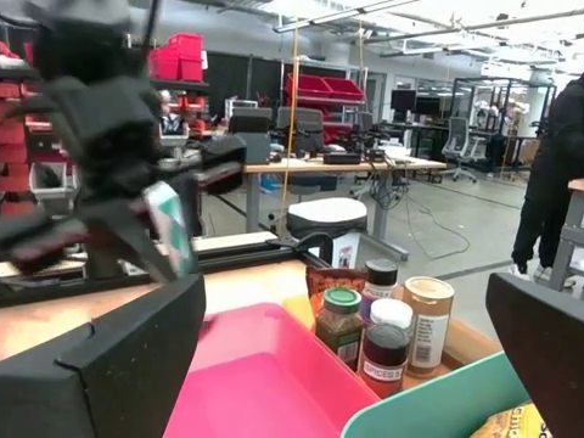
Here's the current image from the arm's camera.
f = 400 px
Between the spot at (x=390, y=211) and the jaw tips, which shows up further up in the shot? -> The spot at (x=390, y=211).
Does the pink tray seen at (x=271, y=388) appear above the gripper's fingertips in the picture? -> No.
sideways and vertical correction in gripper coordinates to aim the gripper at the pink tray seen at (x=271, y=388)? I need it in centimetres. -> Left by 5.2 cm, down by 28.3 cm.
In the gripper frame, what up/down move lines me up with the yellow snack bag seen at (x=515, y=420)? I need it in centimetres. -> Down by 20.0 cm.
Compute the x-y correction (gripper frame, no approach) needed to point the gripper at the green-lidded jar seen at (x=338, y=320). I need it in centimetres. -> Right by 2.4 cm, down by 20.2 cm.
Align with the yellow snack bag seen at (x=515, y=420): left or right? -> Right.
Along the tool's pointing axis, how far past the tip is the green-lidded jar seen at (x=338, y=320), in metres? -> 0.278 m.
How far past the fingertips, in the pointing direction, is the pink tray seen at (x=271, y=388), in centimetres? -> 26.1 cm.
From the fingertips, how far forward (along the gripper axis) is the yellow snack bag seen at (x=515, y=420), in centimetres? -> 13.9 cm.
